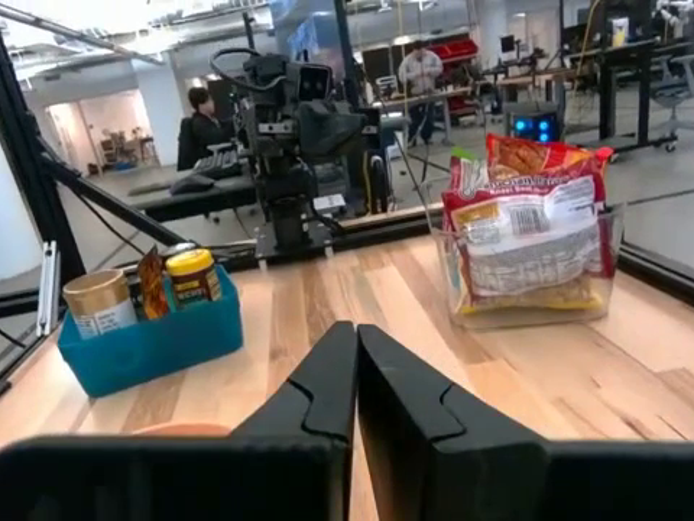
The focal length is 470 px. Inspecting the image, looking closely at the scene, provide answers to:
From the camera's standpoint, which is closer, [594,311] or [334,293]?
[594,311]

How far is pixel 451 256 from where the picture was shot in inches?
18.75

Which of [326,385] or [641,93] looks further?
[641,93]

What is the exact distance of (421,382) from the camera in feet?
0.248

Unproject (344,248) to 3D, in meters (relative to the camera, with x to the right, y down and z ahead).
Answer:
(-0.005, -0.020, 0.771)

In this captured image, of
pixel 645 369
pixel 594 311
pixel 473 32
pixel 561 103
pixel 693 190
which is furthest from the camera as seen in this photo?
pixel 561 103

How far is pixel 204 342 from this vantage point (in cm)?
48.7

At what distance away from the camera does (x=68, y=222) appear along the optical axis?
2.256ft

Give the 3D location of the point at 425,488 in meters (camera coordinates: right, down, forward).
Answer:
(0.010, 0.029, 0.061)

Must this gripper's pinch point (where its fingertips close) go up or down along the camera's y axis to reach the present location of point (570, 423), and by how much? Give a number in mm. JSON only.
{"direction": "down", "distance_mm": 96}

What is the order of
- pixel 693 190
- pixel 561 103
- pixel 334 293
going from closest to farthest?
pixel 334 293 < pixel 693 190 < pixel 561 103

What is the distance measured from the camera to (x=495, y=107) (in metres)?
5.283

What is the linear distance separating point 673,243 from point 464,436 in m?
3.358

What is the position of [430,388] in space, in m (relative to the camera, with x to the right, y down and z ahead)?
(0.013, 0.020, 0.073)

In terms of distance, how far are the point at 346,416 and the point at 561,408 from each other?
0.344 meters

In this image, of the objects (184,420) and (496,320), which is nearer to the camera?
(184,420)

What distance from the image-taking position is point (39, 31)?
408.9cm

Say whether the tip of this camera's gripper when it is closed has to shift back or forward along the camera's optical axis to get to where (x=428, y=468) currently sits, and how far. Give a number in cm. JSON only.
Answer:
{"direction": "back", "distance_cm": 5.0}

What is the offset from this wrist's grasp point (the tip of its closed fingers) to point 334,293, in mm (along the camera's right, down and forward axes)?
(-20, 23, 504)

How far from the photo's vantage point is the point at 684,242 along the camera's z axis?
2.844m

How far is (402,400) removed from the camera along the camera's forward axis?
0.229 ft

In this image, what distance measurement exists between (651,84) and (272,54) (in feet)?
19.297

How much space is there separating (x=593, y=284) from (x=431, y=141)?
4921mm

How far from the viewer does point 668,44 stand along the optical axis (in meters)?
4.967

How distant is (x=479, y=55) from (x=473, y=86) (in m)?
0.293

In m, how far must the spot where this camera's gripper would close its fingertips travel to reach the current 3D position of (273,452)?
0.076
